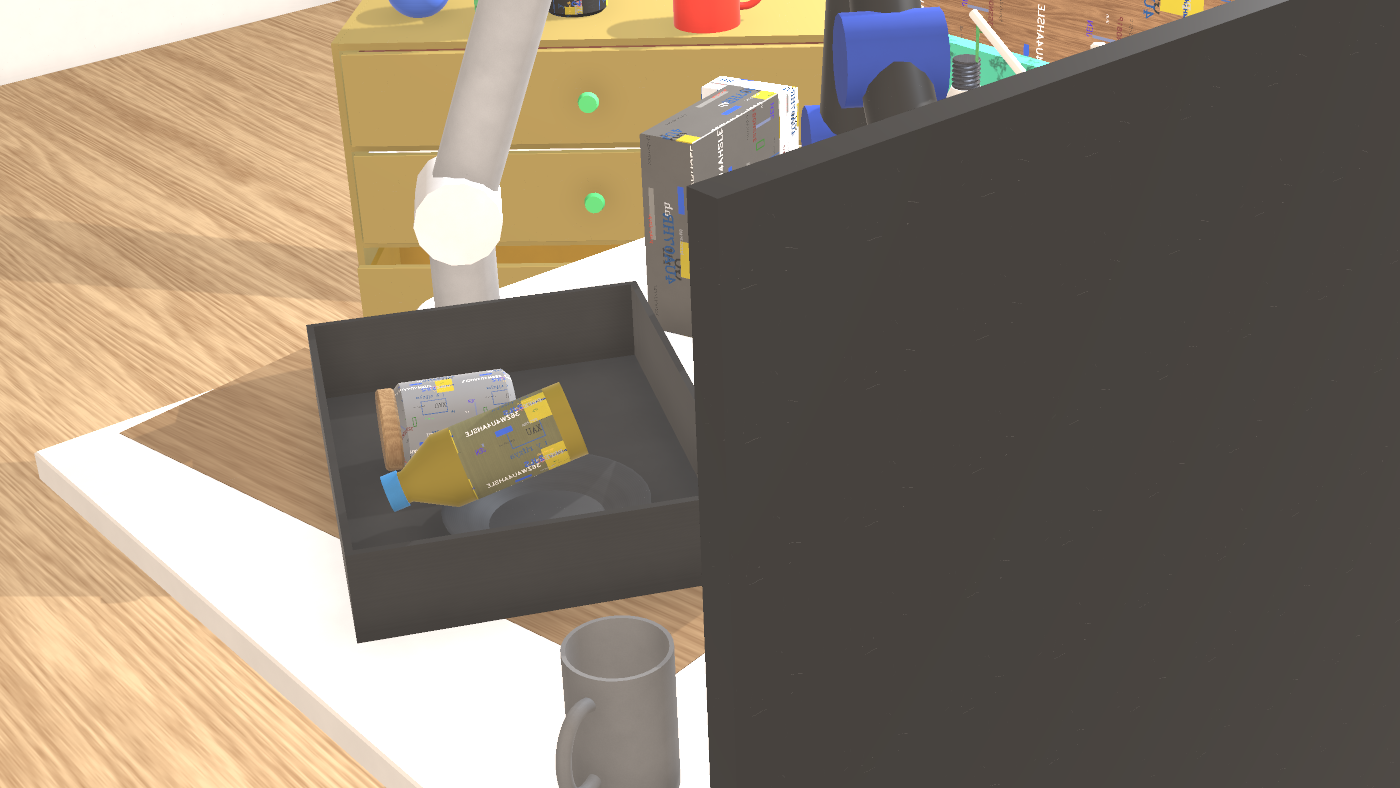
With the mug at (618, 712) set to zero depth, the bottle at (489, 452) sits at 1.0 feet.
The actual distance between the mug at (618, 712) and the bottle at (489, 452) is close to 1.2 feet.
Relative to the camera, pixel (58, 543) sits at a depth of 9.2 feet.
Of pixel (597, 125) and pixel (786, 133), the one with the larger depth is pixel (597, 125).
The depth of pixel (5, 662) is 8.3 feet.
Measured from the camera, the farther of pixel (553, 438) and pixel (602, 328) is pixel (602, 328).
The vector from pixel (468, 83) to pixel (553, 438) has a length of 1.2 feet.
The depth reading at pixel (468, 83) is 5.6 feet.
